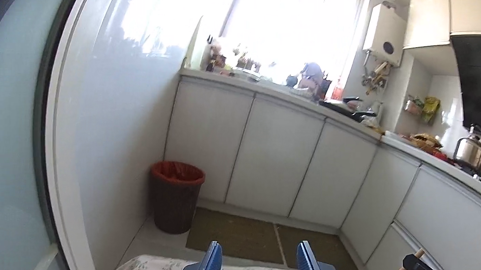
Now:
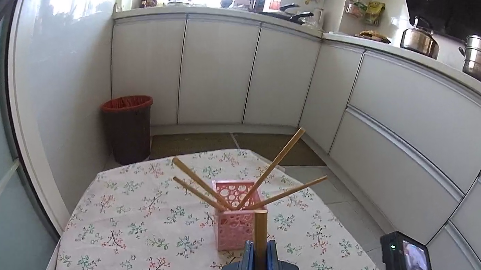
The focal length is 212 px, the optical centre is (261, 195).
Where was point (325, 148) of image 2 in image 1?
[363, 257]
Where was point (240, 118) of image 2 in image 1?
[287, 212]
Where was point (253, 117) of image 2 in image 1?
[299, 212]
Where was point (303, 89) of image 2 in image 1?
[352, 192]
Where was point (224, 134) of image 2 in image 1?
[268, 224]
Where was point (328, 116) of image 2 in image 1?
[372, 225]
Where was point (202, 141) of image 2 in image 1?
[244, 227]
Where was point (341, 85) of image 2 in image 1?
[391, 197]
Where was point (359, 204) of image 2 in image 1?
out of view
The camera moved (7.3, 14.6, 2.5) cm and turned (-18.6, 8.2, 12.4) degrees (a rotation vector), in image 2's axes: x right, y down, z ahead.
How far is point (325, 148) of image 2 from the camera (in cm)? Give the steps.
Match in image 1: (363, 257)
Lens distortion: too large to triangulate
Estimated depth ≈ 119.1 cm
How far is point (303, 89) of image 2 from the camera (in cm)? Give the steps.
Match in image 1: (352, 192)
Lens distortion: too large to triangulate
Estimated depth ≈ 124.3 cm
